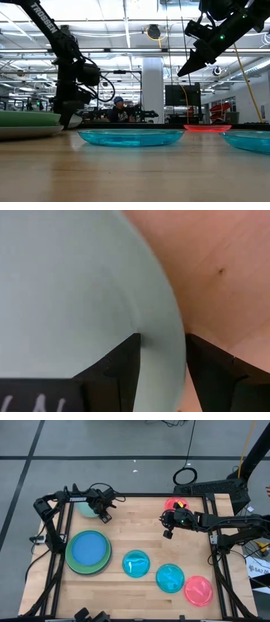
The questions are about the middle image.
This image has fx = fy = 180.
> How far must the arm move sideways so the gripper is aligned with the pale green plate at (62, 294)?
6.1 centimetres left
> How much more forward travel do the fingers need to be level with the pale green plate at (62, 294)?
0.9 centimetres
